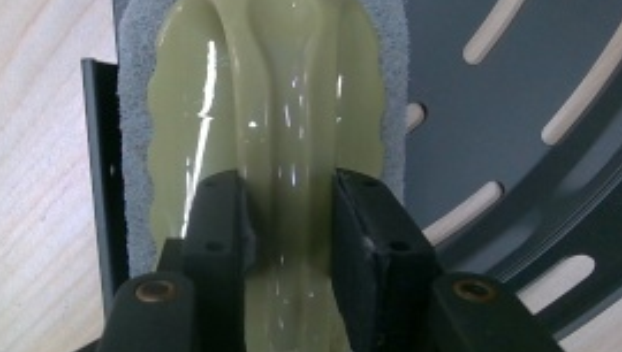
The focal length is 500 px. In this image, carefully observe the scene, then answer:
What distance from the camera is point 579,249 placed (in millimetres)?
182

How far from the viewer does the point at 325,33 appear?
0.103 meters

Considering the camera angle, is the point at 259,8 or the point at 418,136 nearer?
the point at 259,8

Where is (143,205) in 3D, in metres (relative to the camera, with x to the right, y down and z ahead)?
(-0.045, 0.008, 0.129)

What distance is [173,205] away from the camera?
0.381 feet

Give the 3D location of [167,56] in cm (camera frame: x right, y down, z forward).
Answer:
(-3.2, -2.7, 10.8)

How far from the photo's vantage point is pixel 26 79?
0.515 feet

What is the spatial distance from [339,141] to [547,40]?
0.105m

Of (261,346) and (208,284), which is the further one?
(261,346)

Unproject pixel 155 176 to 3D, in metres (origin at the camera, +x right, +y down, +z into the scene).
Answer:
(-0.038, 0.000, 0.118)

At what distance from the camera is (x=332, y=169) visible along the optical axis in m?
0.107

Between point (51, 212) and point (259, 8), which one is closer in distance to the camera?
point (259, 8)

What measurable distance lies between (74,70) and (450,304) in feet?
0.466

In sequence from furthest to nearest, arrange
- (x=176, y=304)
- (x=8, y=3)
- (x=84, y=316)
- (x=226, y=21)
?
(x=84, y=316)
(x=8, y=3)
(x=226, y=21)
(x=176, y=304)

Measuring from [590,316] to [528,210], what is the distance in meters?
0.044

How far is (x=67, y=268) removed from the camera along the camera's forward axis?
0.563 feet

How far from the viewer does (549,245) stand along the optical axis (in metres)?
0.193

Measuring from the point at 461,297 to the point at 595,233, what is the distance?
5.18 inches

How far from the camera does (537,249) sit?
0.193m

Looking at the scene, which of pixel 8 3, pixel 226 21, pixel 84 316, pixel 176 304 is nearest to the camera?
pixel 176 304

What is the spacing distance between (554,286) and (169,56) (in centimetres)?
15.8

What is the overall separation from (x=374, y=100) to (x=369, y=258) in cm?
5.3

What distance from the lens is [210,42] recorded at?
0.334 feet
